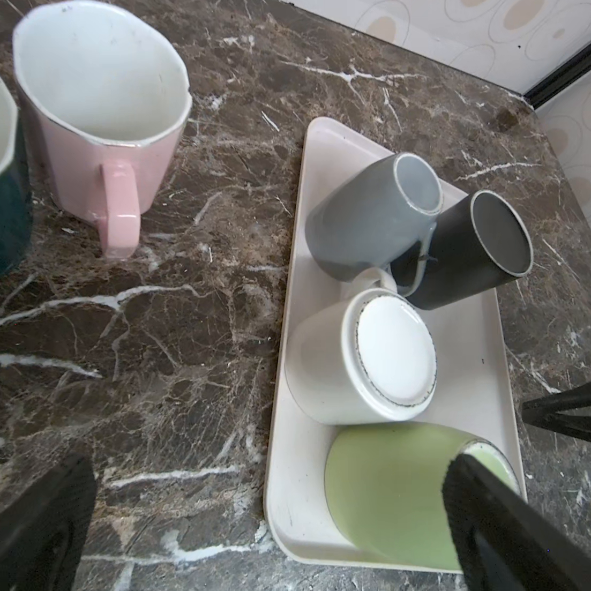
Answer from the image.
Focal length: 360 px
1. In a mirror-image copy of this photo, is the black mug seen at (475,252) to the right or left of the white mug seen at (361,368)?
Left.
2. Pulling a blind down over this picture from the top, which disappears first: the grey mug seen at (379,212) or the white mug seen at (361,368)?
The grey mug.
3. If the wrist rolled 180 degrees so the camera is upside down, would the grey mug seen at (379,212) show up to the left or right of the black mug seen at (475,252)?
Right.
